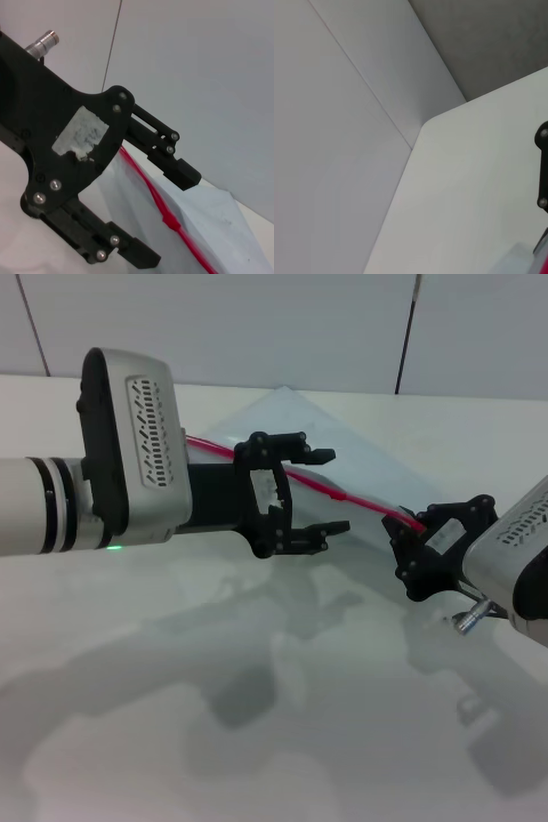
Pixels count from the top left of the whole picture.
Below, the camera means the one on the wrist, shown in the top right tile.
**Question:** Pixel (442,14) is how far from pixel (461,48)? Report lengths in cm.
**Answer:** Approximately 9 cm.

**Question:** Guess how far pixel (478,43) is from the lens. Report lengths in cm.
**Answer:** 93 cm, roughly.

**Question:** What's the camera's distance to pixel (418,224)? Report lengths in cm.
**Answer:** It's roughly 50 cm from the lens.

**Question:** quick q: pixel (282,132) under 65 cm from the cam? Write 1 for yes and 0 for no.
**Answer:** 1

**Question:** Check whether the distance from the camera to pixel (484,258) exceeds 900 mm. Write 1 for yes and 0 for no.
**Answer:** 0

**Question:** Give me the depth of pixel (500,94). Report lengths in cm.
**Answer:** Approximately 66 cm.

